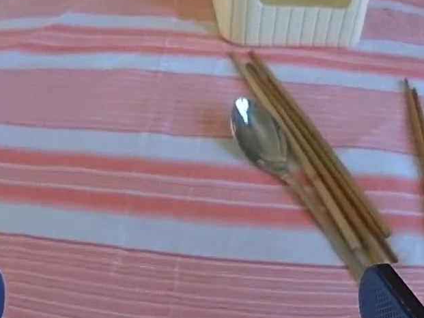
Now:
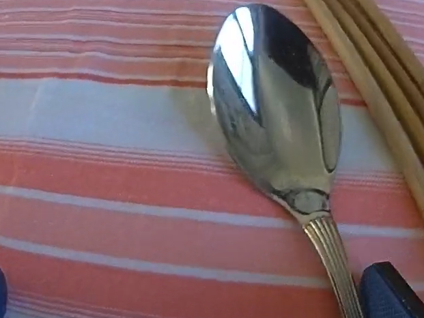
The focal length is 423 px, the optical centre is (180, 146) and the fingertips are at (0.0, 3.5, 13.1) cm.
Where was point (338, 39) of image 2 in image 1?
[276, 116]
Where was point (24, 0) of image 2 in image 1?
[122, 97]
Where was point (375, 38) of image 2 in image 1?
[293, 116]
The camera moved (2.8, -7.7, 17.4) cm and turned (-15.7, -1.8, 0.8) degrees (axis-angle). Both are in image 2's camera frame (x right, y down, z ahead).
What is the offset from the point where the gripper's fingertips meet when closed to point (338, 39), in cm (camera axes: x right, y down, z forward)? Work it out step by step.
Match in image 1: (276, 116)
Lens distortion: too large to triangulate
Depth ≈ 14.7 cm
Right of the camera ≈ 6.0 cm
Down from the camera ≈ -4.0 cm
From the fingertips = (right, down, depth) - fingertips = (6.0, -4.0, 14.7) - (0.0, 3.5, 13.1) = (6.0, -7.5, 1.6) cm
Is that point where the fingertips would close? no
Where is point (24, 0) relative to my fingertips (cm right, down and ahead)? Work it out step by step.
Match in image 1: (122, 97)
Lens distortion: too large to triangulate
Depth ≈ 16.9 cm
Right of the camera ≈ -6.9 cm
Down from the camera ≈ -6.4 cm
From the fingertips = (right, down, depth) - fingertips = (-6.9, -6.4, 16.9) - (0.0, 3.5, 13.1) = (-6.9, -9.9, 3.8) cm
Is that point where the fingertips would close? no
